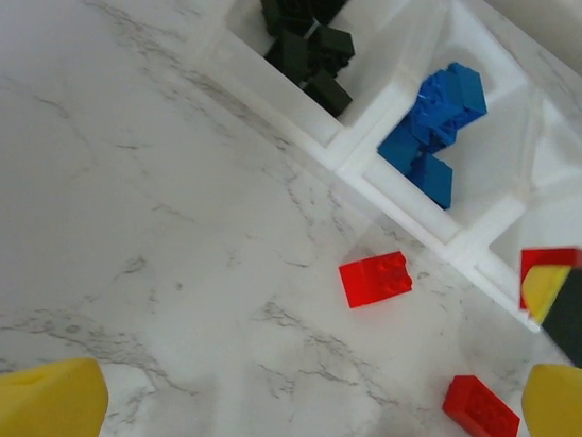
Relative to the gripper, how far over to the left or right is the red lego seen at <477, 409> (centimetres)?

Best guess: 12.3 centimetres to the right.

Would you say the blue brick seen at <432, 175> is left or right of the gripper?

That's right.

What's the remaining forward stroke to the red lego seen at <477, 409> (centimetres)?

14.7 centimetres in the pointing direction.

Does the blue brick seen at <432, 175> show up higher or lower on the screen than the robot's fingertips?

In the photo, the blue brick seen at <432, 175> appears higher than the robot's fingertips.

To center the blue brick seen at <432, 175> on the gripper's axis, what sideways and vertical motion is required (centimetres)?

To line the gripper up with the blue brick seen at <432, 175> in its own frame, it should move 9.3 centimetres to the right and 3.7 centimetres down.

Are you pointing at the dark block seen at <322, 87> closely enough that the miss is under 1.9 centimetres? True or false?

False

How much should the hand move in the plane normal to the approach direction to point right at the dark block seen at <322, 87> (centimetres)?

It's 0.3 centimetres to the right and 3.1 centimetres up.

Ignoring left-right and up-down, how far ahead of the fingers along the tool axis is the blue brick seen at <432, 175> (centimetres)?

I'd say 25.2 centimetres.

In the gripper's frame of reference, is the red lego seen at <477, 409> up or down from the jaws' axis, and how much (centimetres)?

In the end effector's frame, the vertical correction needed to align with the red lego seen at <477, 409> is 18.3 centimetres down.

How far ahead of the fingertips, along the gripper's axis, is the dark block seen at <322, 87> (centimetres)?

24.1 centimetres along the approach axis.

